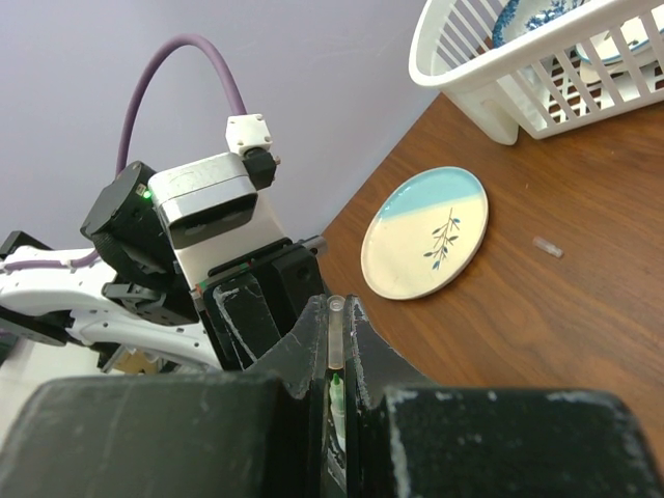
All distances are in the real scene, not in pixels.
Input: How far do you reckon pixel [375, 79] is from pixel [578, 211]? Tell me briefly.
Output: Somewhere around 410 mm.
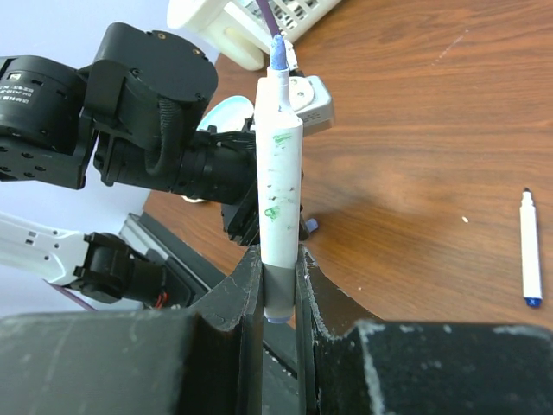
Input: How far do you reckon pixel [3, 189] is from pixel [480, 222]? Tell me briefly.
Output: Somewhere around 781 mm.
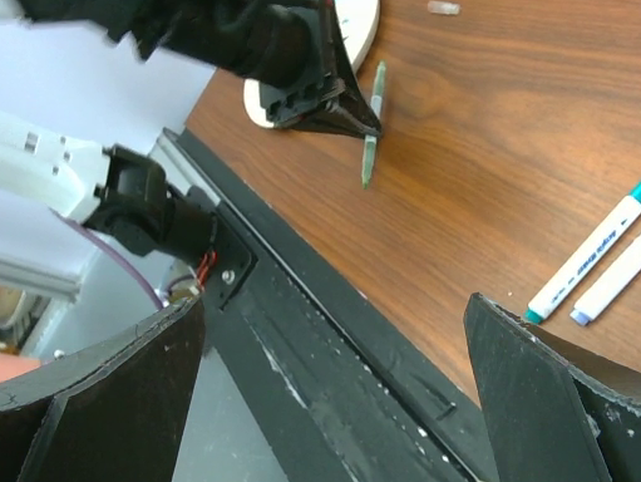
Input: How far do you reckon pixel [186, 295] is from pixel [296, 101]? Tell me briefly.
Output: Somewhere around 293 mm.
